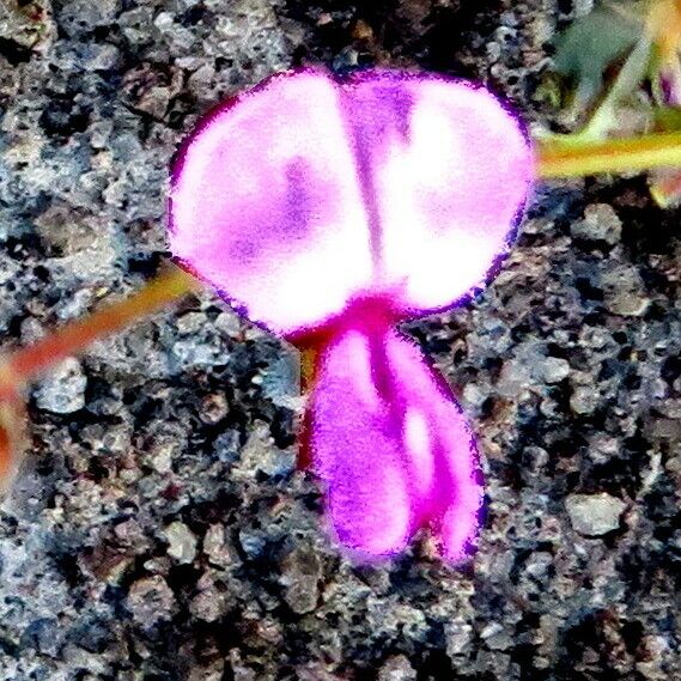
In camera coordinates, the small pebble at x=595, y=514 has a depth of 0.080 m.
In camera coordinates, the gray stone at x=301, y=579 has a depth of 0.080 m.
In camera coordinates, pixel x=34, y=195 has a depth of 0.080 m.
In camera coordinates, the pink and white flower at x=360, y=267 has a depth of 0.063 m.
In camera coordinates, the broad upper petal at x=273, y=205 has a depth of 0.062 m.
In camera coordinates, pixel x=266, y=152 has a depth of 0.061 m.
